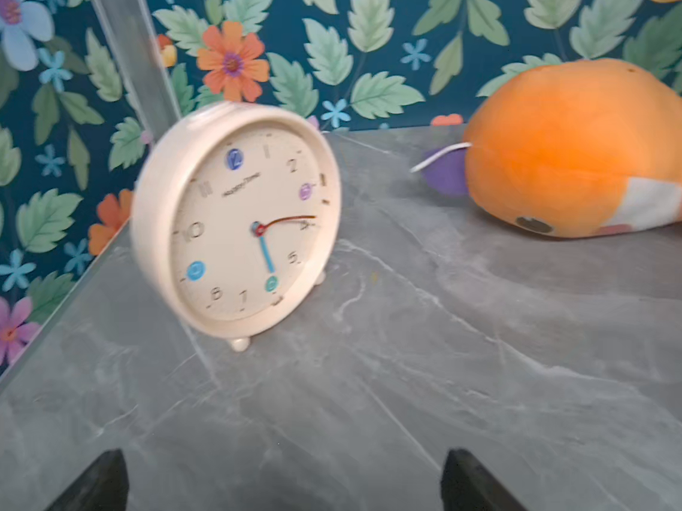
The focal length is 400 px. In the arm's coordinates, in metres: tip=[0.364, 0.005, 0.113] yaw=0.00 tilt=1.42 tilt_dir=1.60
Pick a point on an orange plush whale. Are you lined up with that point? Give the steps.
Orange plush whale: pixel (588, 154)
Going straight down, the gripper lands: below the picture
Gap right in the picture ≈ 0.159 m
Gap up in the picture ≈ 0.147 m
Picture right, in the arm's axes = (cos(yaw), sin(yaw)) = (cos(0.00), sin(0.00)) = (1.000, 0.000)
Picture up, in the arm's axes = (-sin(yaw), cos(yaw)) = (0.000, 1.000)
Move = gap right × picture right + gap up × picture up = 0.159 × (1.000, 0.000) + 0.147 × (0.000, 1.000) = (0.159, 0.147) m
Goal = tip + move = (0.364, 0.005) + (0.159, 0.147) = (0.523, 0.152) m
Length of the move = √(0.159² + 0.147²) = 0.217 m
Lined up (within 0.02 m)? 0.217 ≥ 0.02, so no
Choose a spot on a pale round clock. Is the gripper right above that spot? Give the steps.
Pale round clock: pixel (236, 208)
Going straight down, the gripper lands: below the picture
Gap right in the picture ≈ -0.028 m
Gap up in the picture ≈ 0.140 m
Picture right, in the arm's axes = (cos(yaw), sin(yaw)) = (cos(0.00), sin(0.00)) = (1.000, 0.000)
Picture up, in the arm's axes = (-sin(yaw), cos(yaw)) = (0.000, 1.000)
Move = gap right × picture right + gap up × picture up = -0.028 × (1.000, 0.000) + 0.140 × (0.000, 1.000) = (-0.028, 0.140) m
Goal = tip + move = (0.364, 0.005) + (-0.028, 0.140) = (0.336, 0.145) m
Length of the move = √((-0.028)² + 0.140²) = 0.143 m
Lined up (within 0.02 m)? 0.143 ≥ 0.02, so no
